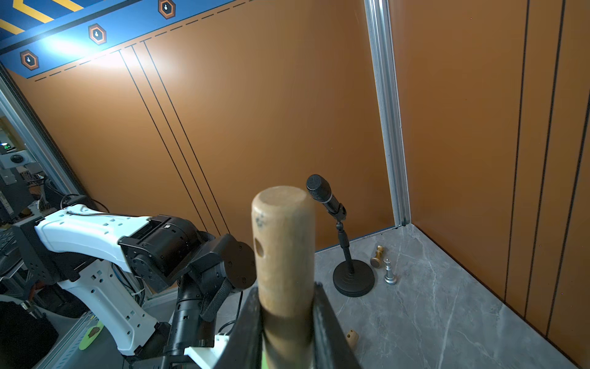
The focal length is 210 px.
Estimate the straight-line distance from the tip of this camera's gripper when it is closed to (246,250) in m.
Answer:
0.23

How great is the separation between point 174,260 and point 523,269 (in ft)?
2.00

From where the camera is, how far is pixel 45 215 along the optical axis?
1.094 feet

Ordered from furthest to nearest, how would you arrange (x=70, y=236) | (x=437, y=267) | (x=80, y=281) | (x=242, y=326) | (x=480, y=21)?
(x=437, y=267)
(x=80, y=281)
(x=480, y=21)
(x=70, y=236)
(x=242, y=326)

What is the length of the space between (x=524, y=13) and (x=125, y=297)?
79.8 cm

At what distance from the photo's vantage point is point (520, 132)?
32.9cm

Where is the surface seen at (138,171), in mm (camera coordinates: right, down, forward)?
(-479, -26, 662)

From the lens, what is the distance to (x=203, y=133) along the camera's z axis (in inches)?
25.18

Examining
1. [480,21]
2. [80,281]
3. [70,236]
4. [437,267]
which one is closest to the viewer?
[70,236]

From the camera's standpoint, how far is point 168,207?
0.71 meters

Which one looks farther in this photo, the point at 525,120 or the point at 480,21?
the point at 480,21

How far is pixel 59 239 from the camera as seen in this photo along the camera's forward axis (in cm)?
31.2

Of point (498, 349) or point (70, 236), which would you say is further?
point (498, 349)

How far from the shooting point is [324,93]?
0.63 meters

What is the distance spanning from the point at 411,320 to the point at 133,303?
0.60 meters

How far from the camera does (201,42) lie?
56.3 cm

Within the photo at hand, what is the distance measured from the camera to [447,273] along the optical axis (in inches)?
20.60

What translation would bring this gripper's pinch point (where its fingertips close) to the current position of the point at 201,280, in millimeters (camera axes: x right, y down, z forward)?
(-120, 77, 187)

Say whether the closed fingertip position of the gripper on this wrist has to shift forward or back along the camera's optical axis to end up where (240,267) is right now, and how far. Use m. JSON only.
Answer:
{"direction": "forward", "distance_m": 0.190}

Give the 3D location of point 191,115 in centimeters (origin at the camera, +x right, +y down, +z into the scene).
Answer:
(-29.1, -18.1, 62.1)

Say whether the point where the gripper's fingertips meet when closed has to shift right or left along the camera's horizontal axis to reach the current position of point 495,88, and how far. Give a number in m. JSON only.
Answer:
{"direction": "right", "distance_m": 0.347}

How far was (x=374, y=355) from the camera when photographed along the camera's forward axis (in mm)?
424

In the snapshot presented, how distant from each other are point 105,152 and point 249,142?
1.445 feet

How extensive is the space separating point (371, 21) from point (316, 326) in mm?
705

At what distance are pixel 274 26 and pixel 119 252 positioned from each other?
0.59 m

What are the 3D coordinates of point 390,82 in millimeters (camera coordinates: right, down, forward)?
(301, -267, 607)

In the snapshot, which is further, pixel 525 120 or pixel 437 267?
pixel 437 267
